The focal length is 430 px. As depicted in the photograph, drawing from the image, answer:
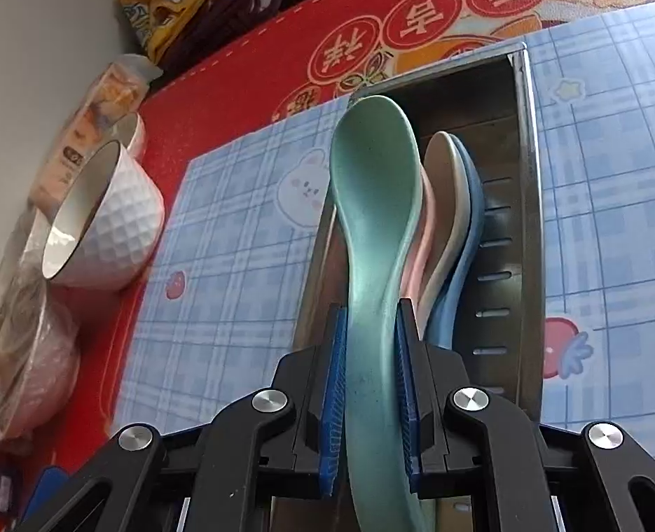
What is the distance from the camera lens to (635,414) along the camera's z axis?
0.381ft

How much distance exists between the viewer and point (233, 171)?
0.340m

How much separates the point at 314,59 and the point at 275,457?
0.349 meters

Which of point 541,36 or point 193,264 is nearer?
point 541,36

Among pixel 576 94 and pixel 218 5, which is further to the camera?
pixel 218 5

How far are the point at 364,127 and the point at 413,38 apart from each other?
0.183 metres

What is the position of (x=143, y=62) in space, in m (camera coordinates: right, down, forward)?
(-0.326, -0.337, 0.638)

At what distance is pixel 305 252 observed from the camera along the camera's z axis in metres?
0.249

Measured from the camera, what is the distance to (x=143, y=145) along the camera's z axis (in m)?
0.483

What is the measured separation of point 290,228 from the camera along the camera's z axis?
266 mm

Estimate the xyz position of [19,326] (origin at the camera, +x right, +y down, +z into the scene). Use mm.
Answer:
(-299, 68, 340)

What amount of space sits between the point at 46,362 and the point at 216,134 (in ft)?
0.887

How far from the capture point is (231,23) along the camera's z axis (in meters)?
0.630

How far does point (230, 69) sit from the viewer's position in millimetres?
459

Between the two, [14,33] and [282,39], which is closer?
[282,39]

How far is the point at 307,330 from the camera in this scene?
0.170 m

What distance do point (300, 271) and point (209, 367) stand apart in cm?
8.6

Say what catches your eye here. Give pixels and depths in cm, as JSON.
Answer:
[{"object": "green spoon", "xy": [377, 241], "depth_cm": 12.7}, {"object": "tray", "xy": [529, 185], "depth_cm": 13.4}]
